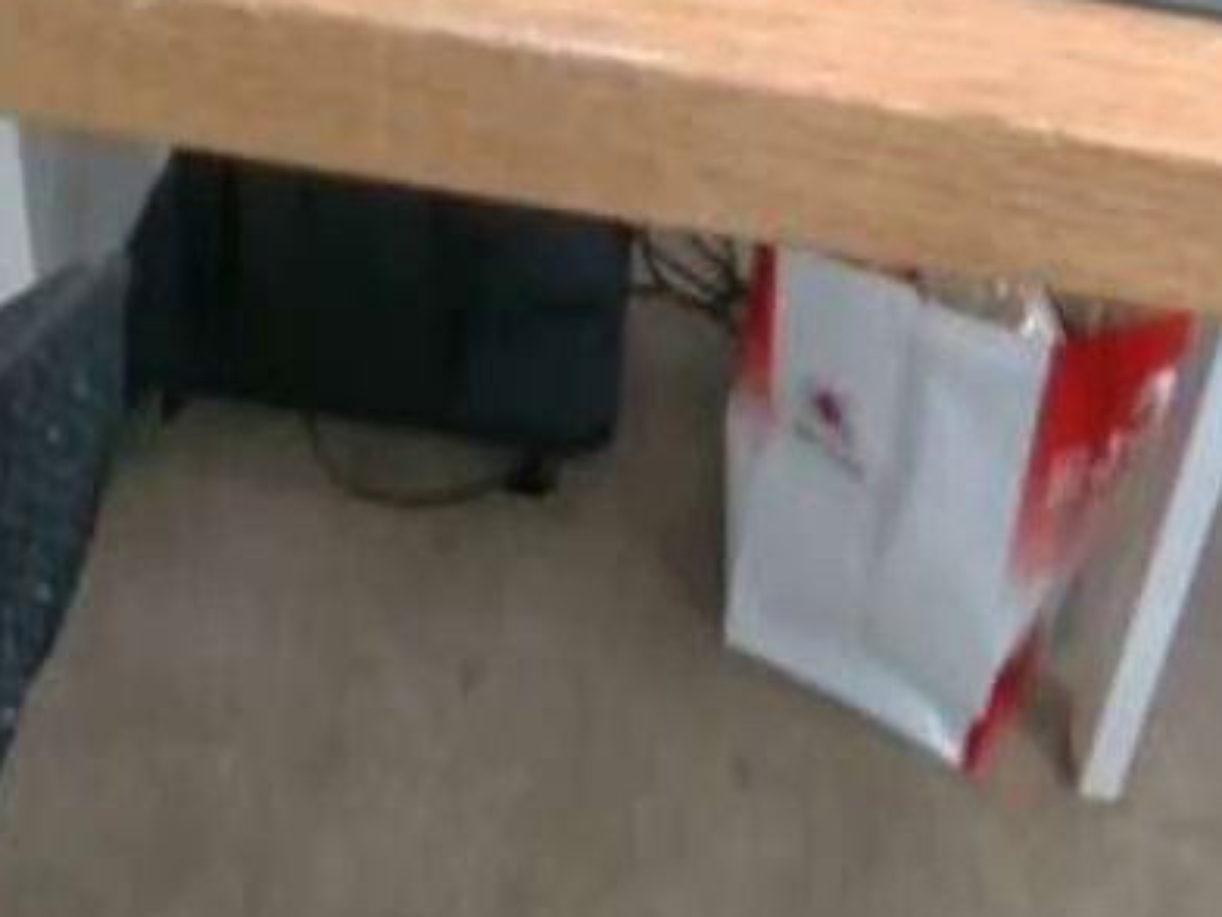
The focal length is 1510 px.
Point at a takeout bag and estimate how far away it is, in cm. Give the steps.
Position in the image: (924, 447)
Endpoints: (727, 472), (1091, 542)
Size in the image = √((1091 - 727)² + (542 - 472)²) = 371 px
Real size ≈ 26.8 cm
Depth = focal length × real size / size in the image = 1510 × 26.8 / 371 = 109.1 cm
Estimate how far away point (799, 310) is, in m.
1.060
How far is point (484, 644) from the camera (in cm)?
120.5
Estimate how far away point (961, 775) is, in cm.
116.2
